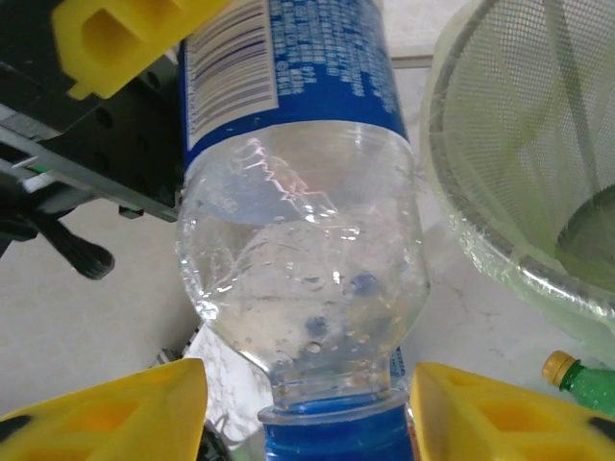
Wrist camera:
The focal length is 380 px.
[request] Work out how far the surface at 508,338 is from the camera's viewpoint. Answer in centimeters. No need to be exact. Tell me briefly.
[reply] 40 centimeters.
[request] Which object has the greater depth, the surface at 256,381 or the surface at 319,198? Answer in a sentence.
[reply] It's the surface at 256,381.
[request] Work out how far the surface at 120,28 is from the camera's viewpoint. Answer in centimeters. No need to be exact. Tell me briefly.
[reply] Estimated at 8 centimeters.
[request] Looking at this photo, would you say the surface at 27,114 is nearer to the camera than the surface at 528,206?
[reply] yes
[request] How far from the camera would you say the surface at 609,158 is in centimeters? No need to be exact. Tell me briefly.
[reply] Around 35 centimeters.
